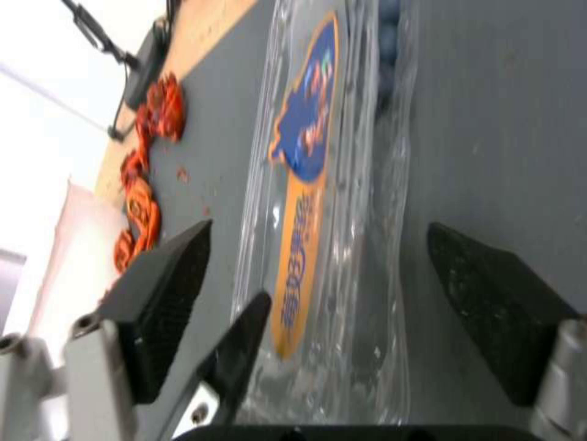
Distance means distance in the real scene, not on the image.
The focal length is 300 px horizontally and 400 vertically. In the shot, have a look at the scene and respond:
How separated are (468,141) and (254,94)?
202mm

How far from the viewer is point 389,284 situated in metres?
0.143

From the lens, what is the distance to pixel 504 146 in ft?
0.405

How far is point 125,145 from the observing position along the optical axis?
24.10 inches

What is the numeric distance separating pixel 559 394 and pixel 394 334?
6.9 centimetres

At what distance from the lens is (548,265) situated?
0.104m

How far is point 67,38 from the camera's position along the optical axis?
78.3cm

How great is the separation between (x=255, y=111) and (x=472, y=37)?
0.180 m

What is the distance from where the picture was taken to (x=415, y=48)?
0.167 m

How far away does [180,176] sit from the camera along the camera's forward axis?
0.361 m

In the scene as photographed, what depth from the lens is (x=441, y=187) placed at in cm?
13.7

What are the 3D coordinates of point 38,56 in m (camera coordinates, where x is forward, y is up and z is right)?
(0.849, 0.363, -0.738)

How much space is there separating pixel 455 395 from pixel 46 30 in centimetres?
105.8

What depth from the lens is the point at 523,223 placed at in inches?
4.41

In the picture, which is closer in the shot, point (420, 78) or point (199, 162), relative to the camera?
point (420, 78)

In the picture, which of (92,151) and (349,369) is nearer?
(349,369)

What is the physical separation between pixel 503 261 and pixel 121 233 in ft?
1.356

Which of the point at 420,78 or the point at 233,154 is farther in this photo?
the point at 233,154

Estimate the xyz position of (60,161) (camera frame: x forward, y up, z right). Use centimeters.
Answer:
(103.6, 16.6, -82.3)

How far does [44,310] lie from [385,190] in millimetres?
373

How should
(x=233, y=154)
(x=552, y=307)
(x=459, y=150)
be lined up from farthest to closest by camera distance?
(x=233, y=154) > (x=459, y=150) > (x=552, y=307)

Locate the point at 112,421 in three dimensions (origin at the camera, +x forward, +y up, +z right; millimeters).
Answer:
(62, -31, -39)

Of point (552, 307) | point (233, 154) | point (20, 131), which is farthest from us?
point (20, 131)
